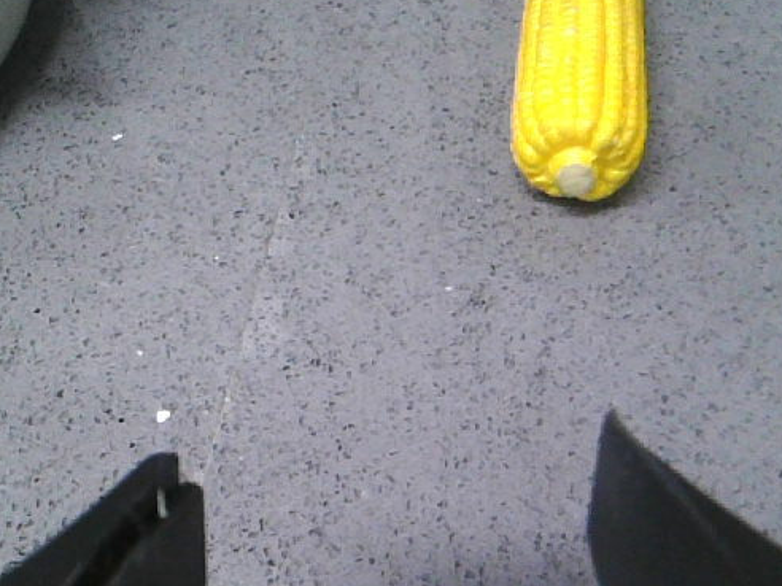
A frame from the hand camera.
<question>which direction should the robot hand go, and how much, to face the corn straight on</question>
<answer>right 69 millimetres, then up 46 millimetres</answer>
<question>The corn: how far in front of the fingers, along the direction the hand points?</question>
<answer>197 millimetres</answer>
